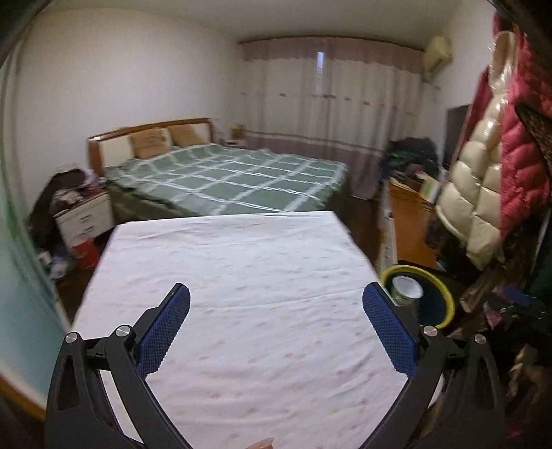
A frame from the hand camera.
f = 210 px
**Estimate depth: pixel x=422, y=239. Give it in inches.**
36.0

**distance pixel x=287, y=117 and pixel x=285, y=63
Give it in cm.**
95.7

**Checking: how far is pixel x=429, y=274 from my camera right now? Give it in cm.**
48.8

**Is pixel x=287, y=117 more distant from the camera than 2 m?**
Yes

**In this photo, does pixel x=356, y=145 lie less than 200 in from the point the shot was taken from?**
Yes

